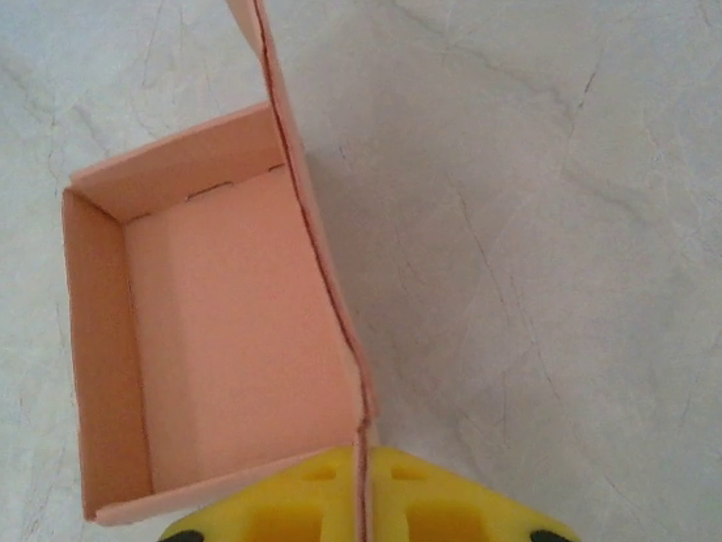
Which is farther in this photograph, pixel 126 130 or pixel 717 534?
pixel 126 130

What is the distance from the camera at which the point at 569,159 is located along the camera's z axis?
0.724 feet

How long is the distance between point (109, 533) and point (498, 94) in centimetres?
27.4

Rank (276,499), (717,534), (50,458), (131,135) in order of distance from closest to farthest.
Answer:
(276,499), (717,534), (50,458), (131,135)

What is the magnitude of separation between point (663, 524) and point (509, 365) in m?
0.074

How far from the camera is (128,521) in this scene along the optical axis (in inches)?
7.52

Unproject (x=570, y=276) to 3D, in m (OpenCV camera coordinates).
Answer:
(0.085, 0.002, 0.207)

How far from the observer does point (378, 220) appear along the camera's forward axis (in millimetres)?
239

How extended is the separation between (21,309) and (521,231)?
27.4cm

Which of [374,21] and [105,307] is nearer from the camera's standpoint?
[105,307]

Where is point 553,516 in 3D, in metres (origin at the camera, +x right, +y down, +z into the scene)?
(0.071, 0.090, 0.186)

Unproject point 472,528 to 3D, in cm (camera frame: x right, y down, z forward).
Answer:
(1.5, 3.6, 7.0)

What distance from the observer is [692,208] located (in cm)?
20.1

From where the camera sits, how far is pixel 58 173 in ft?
1.015

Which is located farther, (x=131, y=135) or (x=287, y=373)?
(x=131, y=135)

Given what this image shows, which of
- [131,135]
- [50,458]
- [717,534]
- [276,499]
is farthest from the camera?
[131,135]

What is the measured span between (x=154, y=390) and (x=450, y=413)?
136 mm

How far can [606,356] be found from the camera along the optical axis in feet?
0.642

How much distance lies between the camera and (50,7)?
1.163ft

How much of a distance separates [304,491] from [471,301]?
154 mm

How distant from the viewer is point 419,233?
232mm

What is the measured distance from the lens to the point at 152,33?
1.043ft

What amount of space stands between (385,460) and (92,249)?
8.06 inches
